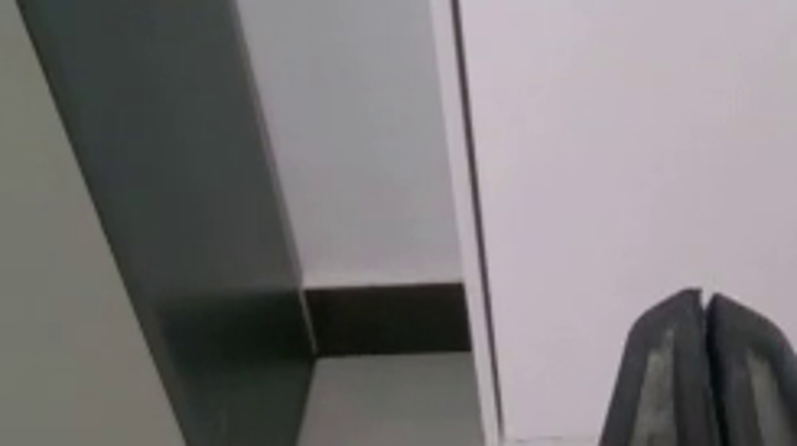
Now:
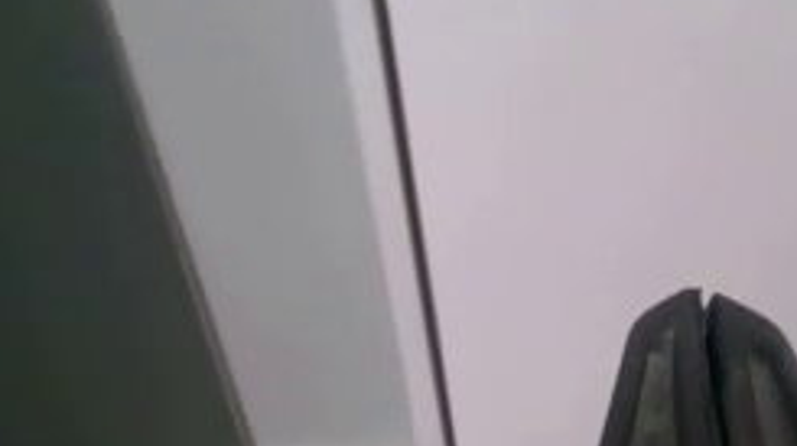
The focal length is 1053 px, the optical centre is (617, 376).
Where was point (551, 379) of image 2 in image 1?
[538, 96]
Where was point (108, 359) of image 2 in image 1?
[204, 148]
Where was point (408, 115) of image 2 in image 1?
out of view
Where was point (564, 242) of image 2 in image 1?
out of view
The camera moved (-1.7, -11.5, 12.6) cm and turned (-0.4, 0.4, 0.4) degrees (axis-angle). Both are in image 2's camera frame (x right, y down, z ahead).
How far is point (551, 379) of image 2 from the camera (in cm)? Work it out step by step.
Same point in image 1: (538, 96)
Lens distortion: small
Without the rotation = (538, 96) rotated by (0.4, -0.4, -0.4) degrees = (528, 89)
Shift in y = 89 - 379 = -290 px
Pixels from centre = 89 - 376 = -287 px
Depth = (focal length · move down - pixels from centre · move ahead) / shift = (1053 · (-11.5) - (-287) · 12.6) / (-290) = (-12109.5 - (-3616.2)) / (-290) = -8493.3 / (-290) = 29.3 cm
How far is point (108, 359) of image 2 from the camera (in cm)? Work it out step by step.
Same point in image 1: (204, 148)
Lens distortion: small
Without the rotation = (204, 148) rotated by (0.4, -0.4, -0.4) degrees = (193, 143)
Shift in y = 143 - 359 = -216 px
Pixels from centre = 143 - 376 = -233 px
Depth = (focal length · move down - pixels from centre · move ahead) / shift = (1053 · (-11.5) - (-233) · 12.6) / (-216) = (-12109.5 - (-2935.8)) / (-216) = -9173.7 / (-216) = 42.5 cm
